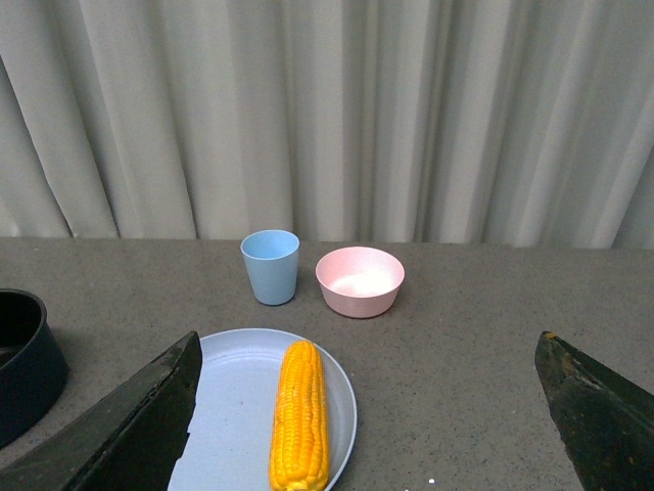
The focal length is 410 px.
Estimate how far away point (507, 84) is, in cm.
59.4
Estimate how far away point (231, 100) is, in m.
0.590
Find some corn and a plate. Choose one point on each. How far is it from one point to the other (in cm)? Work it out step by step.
Corn: pixel (298, 467), depth ≈ 30.6 cm
Plate: pixel (230, 429), depth ≈ 38.8 cm
Difference in the image plane ≈ 7.2 cm
Depth difference = 38.8 - 30.6 = 8.2 cm
Straight-line distance = sqrt(difference in the image plane^2 + depth difference^2) = sqrt(7.2^2 + 8.2^2) = 10.9 cm
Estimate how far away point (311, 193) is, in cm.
69.0
